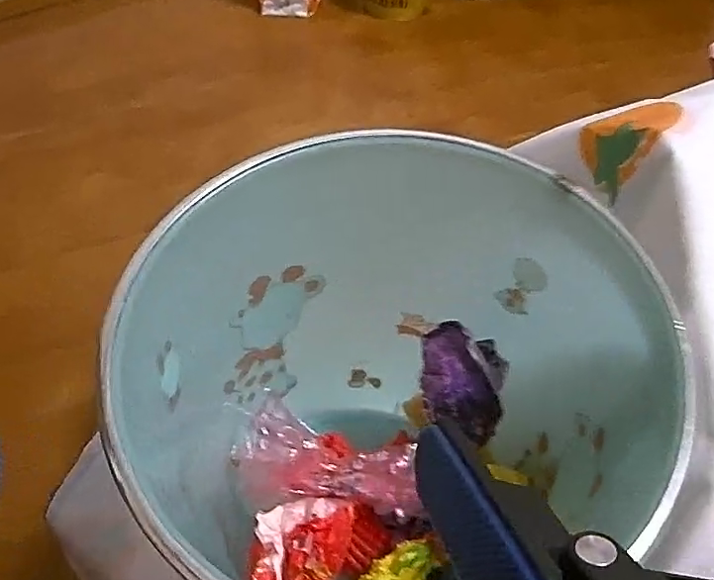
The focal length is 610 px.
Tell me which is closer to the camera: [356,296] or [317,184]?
[317,184]

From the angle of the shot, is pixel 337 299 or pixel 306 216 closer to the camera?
pixel 306 216

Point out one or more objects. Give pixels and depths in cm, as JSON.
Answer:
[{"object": "yellow scrap", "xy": [405, 566], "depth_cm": 32.1}, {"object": "purple wrapper", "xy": [459, 373], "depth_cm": 32.4}, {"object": "light blue bin", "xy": [306, 210], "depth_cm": 29.5}, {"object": "red wrapper", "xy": [311, 556], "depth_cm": 30.5}, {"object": "pink plastic bag", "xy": [306, 467], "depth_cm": 32.9}]

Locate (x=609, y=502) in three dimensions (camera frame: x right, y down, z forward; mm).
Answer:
(109, 86, 229)

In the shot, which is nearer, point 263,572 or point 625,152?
point 263,572

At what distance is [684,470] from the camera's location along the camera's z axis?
0.187 m

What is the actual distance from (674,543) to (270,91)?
51.06 inches

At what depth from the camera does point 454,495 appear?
10.0cm

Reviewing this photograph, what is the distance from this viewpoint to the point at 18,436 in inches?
30.82

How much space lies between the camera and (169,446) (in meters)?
0.249

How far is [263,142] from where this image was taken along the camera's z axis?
121.3 centimetres

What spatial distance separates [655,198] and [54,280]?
95.0 centimetres

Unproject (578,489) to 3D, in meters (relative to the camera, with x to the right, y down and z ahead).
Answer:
(0.113, 0.096, 0.277)

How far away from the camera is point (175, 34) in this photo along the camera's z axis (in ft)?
4.766

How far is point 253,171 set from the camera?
10.20 inches

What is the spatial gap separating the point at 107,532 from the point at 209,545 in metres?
0.159

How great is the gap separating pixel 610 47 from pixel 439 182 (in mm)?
1620

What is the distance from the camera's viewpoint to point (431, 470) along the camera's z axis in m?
0.109
